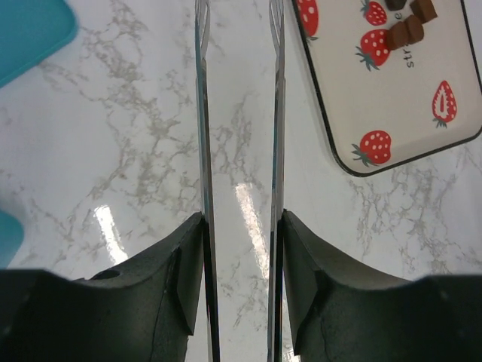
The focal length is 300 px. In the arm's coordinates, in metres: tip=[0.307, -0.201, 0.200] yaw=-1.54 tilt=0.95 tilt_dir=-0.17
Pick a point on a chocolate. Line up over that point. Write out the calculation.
Chocolate: pixel (414, 26)
Spot straight below the gripper: (199, 206)
Offset right in the picture ~ 0.279 m
Offset up in the picture ~ 0.236 m
Picture right, in the arm's axes = (cos(yaw), sin(yaw)) = (cos(-1.54), sin(-1.54)) = (0.031, -1.000)
Picture up, in the arm's axes = (-sin(yaw), cos(yaw)) = (1.000, 0.031)
Move = offset right * picture right + offset up * picture up = 0.279 * (0.031, -1.000) + 0.236 * (1.000, 0.031) = (0.245, -0.272) m
New position = tip + move = (0.307, -0.201) + (0.245, -0.272) = (0.552, -0.473) m
Distance to move = sqrt(0.245**2 + (-0.272)**2) = 0.366 m
Already lined up (within 0.02 m)? 0.366 >= 0.02, so no
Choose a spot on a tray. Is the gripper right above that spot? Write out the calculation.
Tray: pixel (399, 108)
Spot straight below the gripper: (199, 206)
Offset right in the picture ~ 0.271 m
Offset up in the picture ~ 0.130 m
Picture right, in the arm's axes = (cos(yaw), sin(yaw)) = (cos(-1.54), sin(-1.54)) = (0.031, -1.000)
Picture up, in the arm's axes = (-sin(yaw), cos(yaw)) = (1.000, 0.031)
Move = offset right * picture right + offset up * picture up = 0.271 * (0.031, -1.000) + 0.130 * (1.000, 0.031) = (0.138, -0.267) m
New position = tip + move = (0.307, -0.201) + (0.138, -0.267) = (0.445, -0.468) m
Distance to move = sqrt(0.138**2 + (-0.267)**2) = 0.301 m
Lined up (within 0.02 m)? 0.301 >= 0.02, so no
